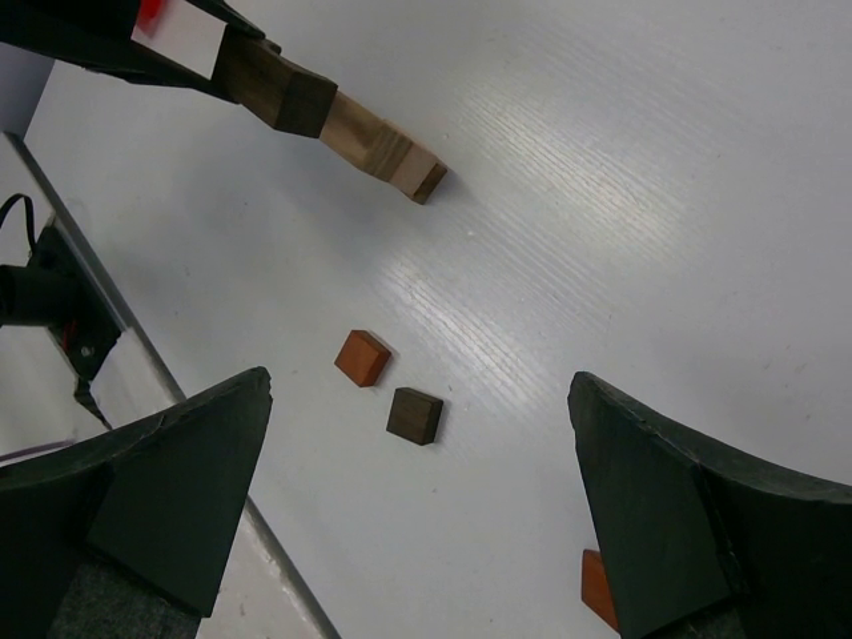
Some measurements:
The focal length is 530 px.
Input: Current distance from fingertips to the dark brown wooden cube @ 416,412? Report lengths in millimetres. Reply in plain English.
Output: roughly 191 mm
